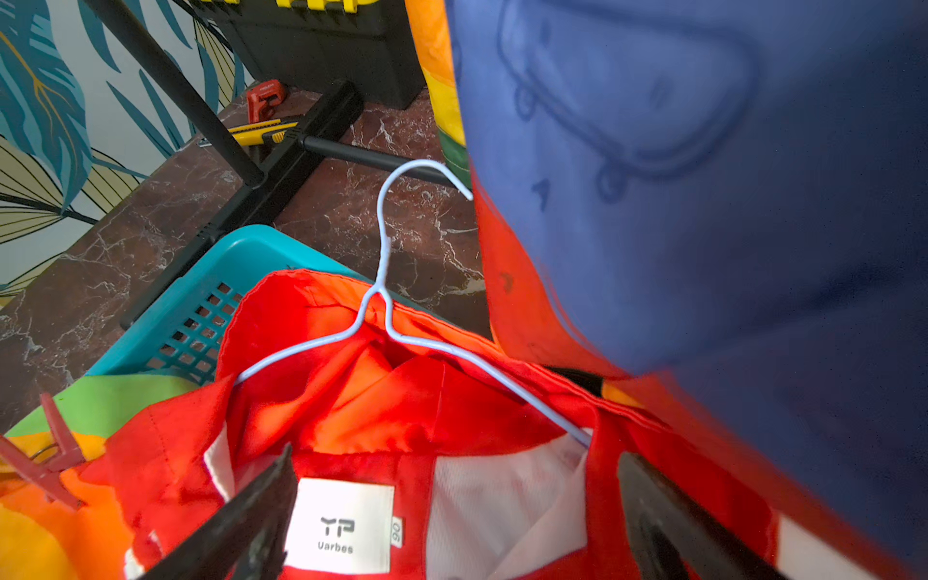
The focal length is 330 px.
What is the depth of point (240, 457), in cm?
15.3
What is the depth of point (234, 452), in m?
0.152
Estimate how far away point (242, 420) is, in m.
0.160
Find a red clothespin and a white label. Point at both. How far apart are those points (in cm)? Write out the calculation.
Red clothespin: at (268, 93), depth ≈ 52.1 cm
White label: at (340, 532), depth ≈ 13.7 cm
Offset across the image ≈ 45.8 cm
Depth offset = 52.1 − 13.7 = 38.4 cm
Total distance = √(offset across the image² + depth offset²) = √(45.8² + 38.4²) = 59.8 cm
